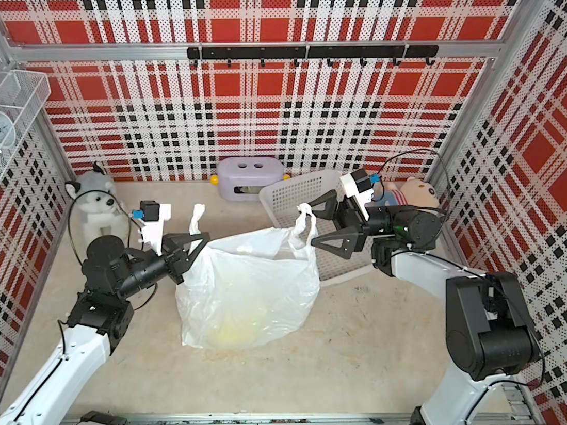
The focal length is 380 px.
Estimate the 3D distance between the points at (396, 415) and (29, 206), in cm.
104.6
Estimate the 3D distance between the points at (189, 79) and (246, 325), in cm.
64.4
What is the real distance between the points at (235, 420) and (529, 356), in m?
0.564
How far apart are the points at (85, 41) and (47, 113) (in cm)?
26.5
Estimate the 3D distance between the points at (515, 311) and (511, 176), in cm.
56.3
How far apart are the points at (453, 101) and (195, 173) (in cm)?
79.2
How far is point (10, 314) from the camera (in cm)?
93.3
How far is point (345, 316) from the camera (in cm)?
96.1
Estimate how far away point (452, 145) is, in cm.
112.3
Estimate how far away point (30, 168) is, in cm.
104.4
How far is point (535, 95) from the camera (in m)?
0.845
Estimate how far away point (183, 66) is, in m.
0.967
